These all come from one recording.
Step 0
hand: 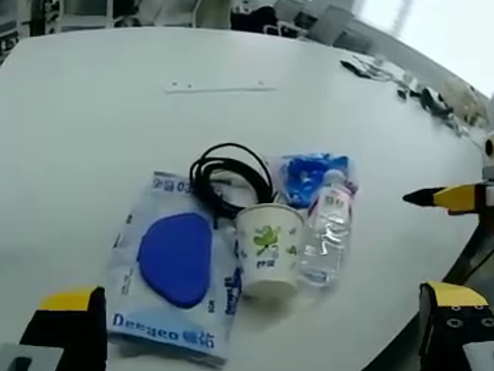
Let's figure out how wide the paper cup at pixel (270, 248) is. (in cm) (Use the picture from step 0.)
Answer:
6.1
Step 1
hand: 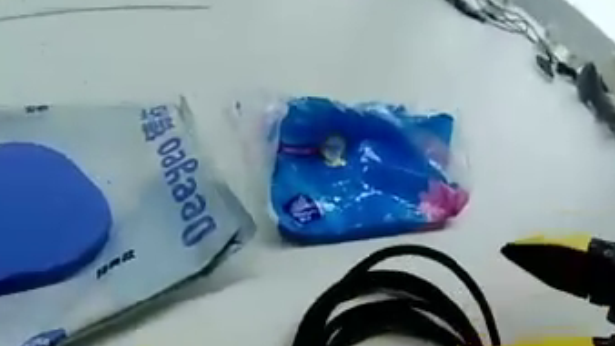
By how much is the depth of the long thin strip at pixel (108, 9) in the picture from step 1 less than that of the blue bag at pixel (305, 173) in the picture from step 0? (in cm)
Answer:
13.5
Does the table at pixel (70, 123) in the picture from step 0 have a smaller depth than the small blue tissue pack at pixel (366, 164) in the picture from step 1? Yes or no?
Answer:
no
